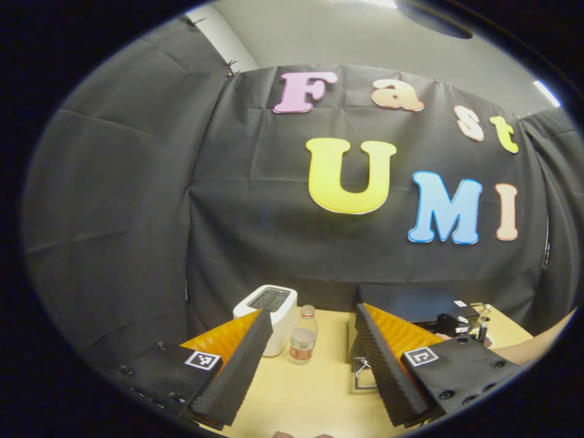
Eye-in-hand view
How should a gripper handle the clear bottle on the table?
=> Grip it gently around the middle and keep it upright so it doesn't get crushed or tip over.
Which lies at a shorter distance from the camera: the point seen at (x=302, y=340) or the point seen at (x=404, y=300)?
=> The point seen at (x=302, y=340)
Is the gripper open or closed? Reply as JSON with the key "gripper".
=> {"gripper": "open"}
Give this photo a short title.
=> Colourful letters on a black curtain
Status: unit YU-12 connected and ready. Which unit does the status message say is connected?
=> YU-12
